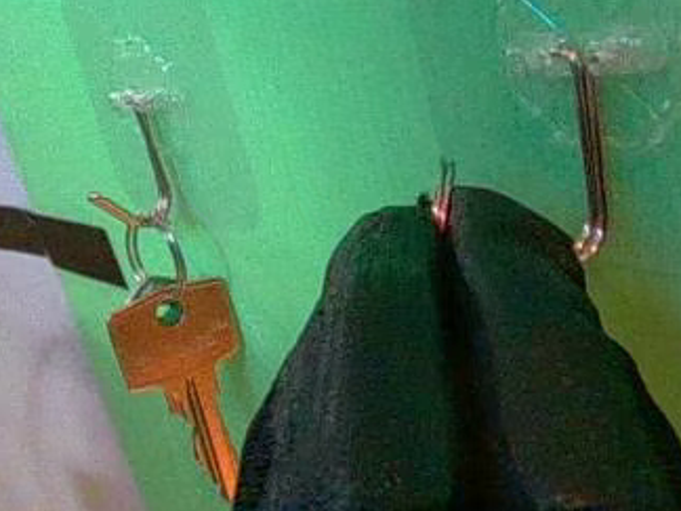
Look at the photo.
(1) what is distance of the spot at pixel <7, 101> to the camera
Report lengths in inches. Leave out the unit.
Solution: 9.0
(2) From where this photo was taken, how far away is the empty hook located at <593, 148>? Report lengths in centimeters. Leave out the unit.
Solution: 9.6
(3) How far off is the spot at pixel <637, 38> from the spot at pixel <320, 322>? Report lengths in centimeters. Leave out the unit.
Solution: 4.4
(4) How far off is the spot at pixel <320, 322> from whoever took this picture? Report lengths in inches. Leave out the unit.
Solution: 3.1
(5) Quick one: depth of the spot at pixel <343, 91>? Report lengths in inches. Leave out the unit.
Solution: 4.9
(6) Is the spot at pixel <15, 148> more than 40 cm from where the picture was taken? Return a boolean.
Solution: false
